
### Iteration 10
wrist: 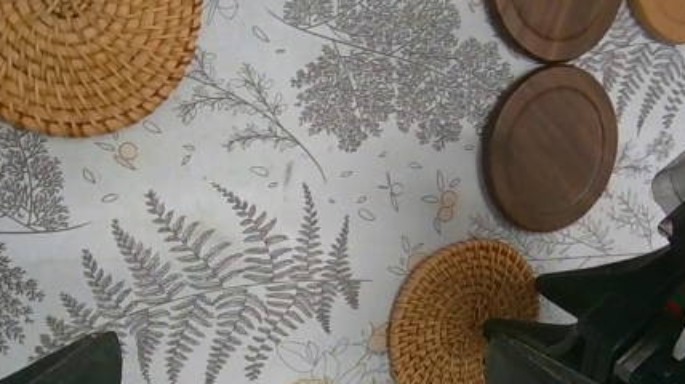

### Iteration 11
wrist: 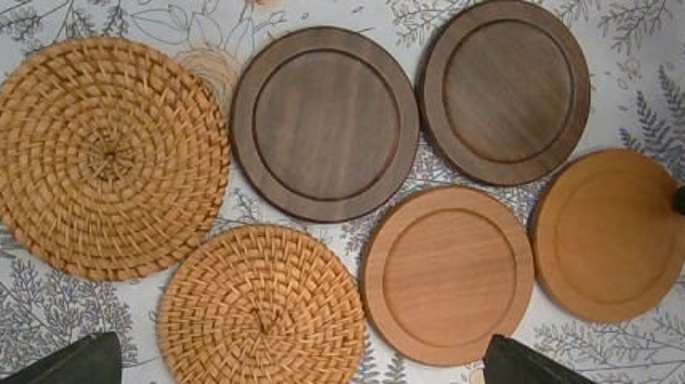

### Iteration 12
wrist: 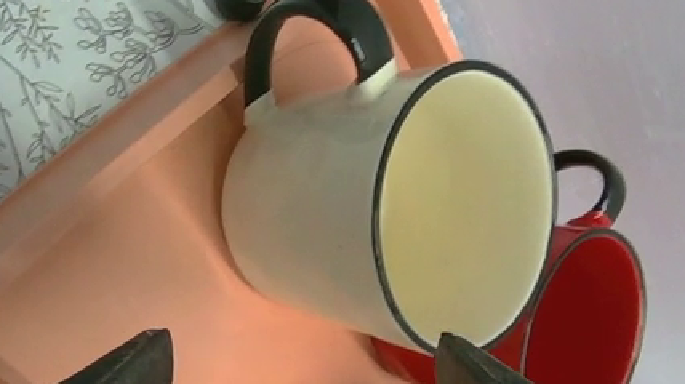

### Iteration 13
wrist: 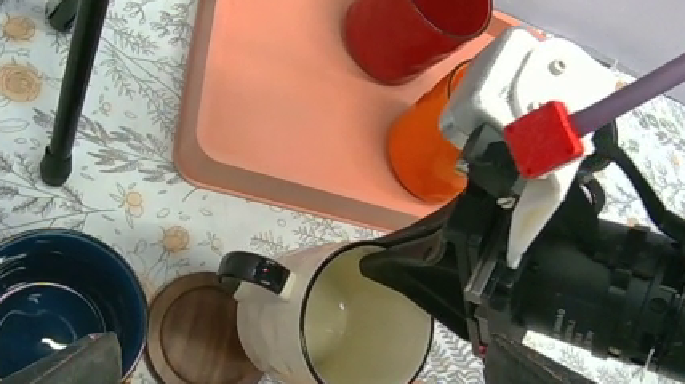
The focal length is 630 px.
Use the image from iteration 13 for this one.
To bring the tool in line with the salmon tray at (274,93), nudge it left.
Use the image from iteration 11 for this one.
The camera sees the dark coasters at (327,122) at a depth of 29.2 centimetres.
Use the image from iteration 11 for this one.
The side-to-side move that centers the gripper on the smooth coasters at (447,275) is 6.9 centimetres to the right.
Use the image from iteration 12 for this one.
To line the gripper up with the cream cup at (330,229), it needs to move 0.7 centimetres to the right.
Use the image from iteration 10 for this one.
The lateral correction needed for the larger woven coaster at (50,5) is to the left.
